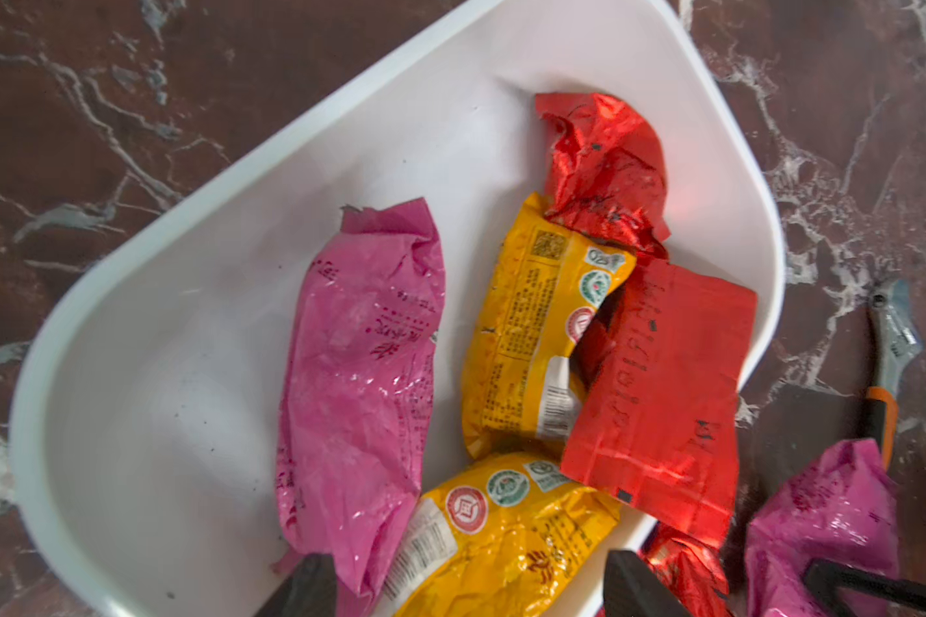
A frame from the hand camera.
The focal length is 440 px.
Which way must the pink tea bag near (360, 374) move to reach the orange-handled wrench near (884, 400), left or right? right
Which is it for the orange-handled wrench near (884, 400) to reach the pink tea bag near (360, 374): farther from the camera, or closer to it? closer
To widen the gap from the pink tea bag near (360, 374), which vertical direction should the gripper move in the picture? down
